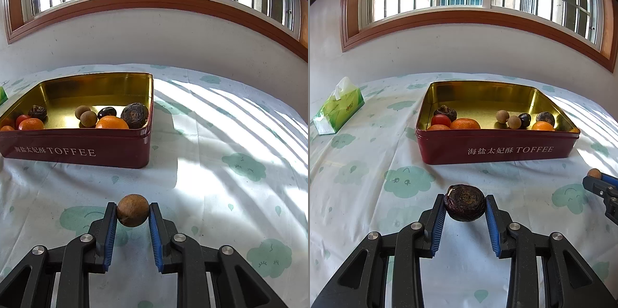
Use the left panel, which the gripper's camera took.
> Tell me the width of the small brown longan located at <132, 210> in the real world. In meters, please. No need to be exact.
0.02 metres.
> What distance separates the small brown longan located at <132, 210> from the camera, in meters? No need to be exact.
0.11 metres.
